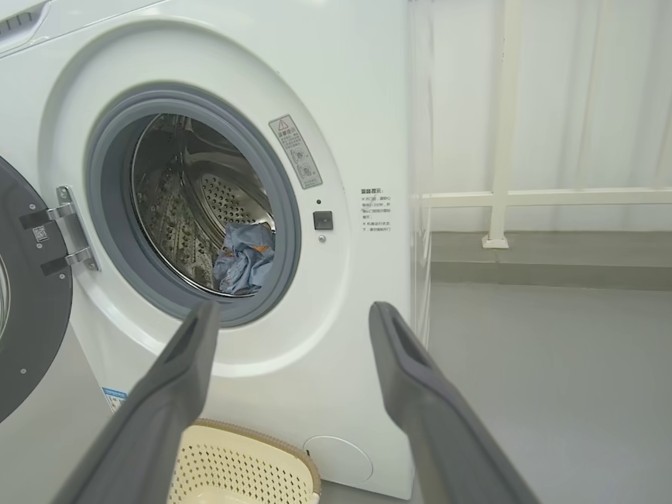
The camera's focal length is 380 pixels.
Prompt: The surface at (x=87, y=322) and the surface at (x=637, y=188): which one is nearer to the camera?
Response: the surface at (x=87, y=322)

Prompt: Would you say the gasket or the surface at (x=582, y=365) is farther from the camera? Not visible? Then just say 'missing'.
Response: the surface at (x=582, y=365)

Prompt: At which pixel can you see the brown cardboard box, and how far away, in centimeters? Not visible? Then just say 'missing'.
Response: missing

